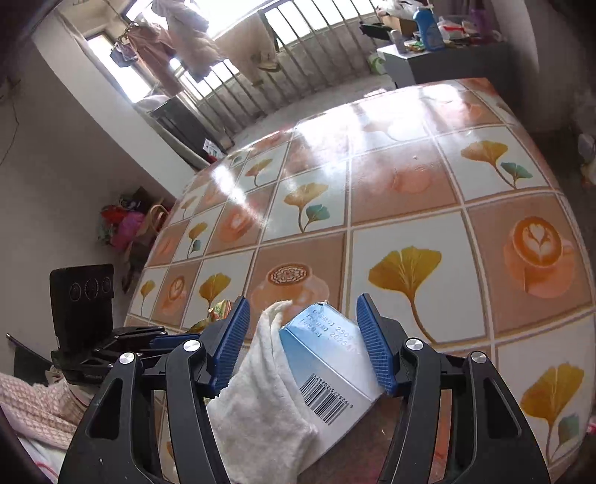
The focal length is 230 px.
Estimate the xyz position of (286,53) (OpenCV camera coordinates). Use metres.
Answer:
(-0.185, -1.829, 1.579)

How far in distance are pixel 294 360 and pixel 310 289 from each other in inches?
2.99

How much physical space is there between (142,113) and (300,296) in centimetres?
163.9

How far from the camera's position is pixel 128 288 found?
112.9 centimetres

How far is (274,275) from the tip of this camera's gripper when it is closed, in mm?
84

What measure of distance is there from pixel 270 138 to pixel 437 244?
1.188 ft

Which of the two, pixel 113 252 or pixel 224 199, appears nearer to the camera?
pixel 224 199

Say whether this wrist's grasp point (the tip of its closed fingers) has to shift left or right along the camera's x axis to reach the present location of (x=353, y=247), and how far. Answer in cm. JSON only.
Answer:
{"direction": "right", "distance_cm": 3.7}

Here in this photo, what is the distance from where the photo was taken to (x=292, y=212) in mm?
243

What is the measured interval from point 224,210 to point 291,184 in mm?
120

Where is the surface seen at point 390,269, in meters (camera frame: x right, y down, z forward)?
(0.059, 0.015, 0.155)

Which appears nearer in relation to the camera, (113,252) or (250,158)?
(250,158)

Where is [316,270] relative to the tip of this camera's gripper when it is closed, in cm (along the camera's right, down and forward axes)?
(0.7, -1.8, 5.8)

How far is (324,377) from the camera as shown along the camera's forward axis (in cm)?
9.7

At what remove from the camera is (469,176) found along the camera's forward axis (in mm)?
155

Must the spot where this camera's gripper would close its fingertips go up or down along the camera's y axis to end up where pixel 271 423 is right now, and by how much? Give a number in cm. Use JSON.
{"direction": "down", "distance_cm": 5.4}

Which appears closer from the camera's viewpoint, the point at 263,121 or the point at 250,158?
the point at 250,158

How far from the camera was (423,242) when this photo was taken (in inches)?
5.99

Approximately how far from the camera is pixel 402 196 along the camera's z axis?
0.18 metres

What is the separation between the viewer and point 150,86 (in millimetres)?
1715

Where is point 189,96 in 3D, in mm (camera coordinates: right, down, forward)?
(-1309, -1697, 1916)

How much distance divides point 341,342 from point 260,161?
1.091 feet

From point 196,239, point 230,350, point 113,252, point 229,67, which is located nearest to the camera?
point 230,350

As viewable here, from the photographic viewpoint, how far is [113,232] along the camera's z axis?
1.08m

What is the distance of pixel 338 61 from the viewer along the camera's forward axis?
5.317ft

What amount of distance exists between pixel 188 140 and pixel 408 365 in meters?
1.88

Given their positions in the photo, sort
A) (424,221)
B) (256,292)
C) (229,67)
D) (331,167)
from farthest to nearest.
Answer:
(229,67), (331,167), (256,292), (424,221)
